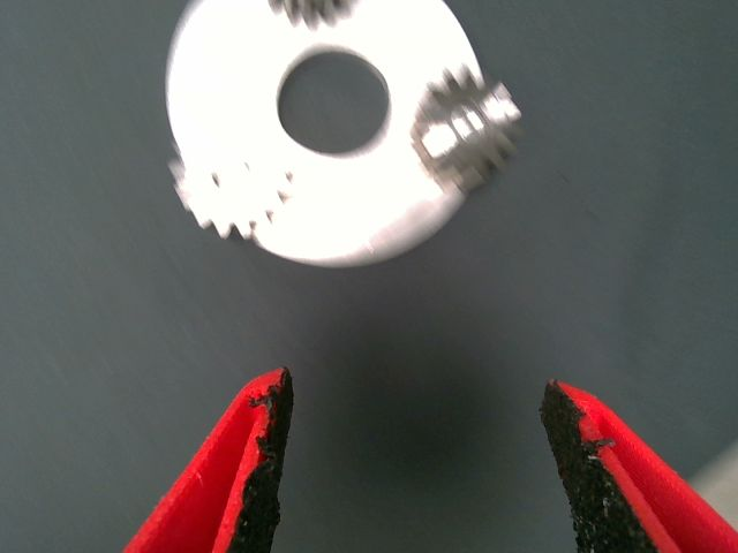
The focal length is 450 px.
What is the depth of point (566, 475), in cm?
8.6
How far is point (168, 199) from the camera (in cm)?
18.7
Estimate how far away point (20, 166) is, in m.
0.179
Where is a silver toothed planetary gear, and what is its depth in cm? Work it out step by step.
Pixel: (465, 129)
Endpoints: (422, 161), (509, 93)
Apparent size = √((509 − 422)² + (161 − 93)²) = 110 px
Actual size ≈ 4.1 cm
Distance from the camera = focal length × actual size / apparent size = 450 × 4.1 / 110 = 16.8 cm
